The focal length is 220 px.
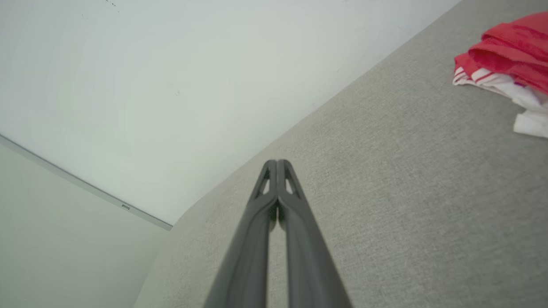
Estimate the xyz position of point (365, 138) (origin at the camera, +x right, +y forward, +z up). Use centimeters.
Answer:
(11.7, 27.5, 2.0)

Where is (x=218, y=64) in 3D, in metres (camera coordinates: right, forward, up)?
(-0.152, 0.594, 0.245)

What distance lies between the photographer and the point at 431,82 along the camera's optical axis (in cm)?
25.1

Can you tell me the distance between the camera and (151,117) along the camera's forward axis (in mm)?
721

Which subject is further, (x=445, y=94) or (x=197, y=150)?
(x=197, y=150)

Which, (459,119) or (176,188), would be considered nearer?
(459,119)

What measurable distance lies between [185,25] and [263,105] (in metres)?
0.28

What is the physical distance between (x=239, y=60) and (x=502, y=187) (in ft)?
1.88

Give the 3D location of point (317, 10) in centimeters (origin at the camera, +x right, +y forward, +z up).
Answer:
(10.1, 49.4, 33.2)

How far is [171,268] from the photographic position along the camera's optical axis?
19.23 inches

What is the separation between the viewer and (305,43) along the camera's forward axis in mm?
539

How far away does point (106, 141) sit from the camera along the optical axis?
0.79 m

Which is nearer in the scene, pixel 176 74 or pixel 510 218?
pixel 510 218

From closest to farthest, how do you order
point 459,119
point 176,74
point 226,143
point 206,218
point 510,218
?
point 510,218, point 459,119, point 206,218, point 176,74, point 226,143

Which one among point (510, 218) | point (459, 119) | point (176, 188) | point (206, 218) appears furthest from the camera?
point (176, 188)

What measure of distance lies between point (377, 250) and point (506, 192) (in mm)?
102

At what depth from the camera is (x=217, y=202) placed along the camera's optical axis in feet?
1.74

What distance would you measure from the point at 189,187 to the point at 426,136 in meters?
0.89

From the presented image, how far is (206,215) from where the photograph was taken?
1.743ft

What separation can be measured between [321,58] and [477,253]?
522mm

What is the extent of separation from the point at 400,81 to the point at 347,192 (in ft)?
0.57

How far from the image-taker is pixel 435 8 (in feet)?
1.51

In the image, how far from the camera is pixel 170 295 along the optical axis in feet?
1.33
